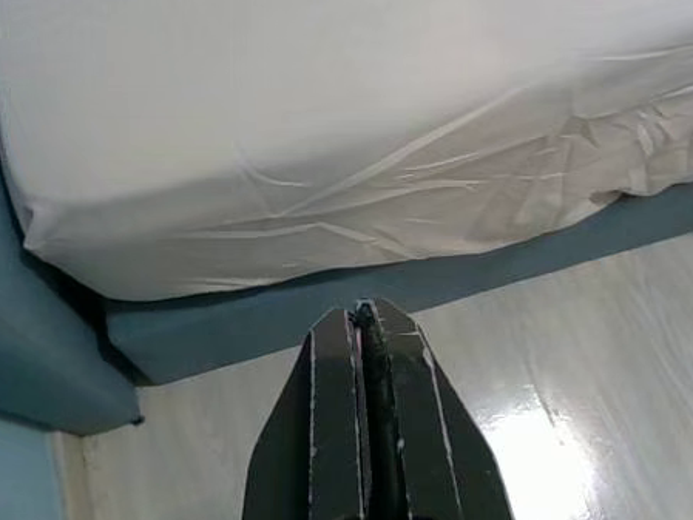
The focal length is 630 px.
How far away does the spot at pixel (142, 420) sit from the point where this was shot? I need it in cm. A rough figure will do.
77 cm or so.
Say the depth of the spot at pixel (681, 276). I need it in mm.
859 mm from the camera.
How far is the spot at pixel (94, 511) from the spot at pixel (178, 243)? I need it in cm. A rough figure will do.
Just about 42 cm.
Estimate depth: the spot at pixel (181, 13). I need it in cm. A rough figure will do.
Approximately 50 cm.
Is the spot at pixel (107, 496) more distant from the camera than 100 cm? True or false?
False
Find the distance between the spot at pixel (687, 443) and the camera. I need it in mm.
About 767 mm.
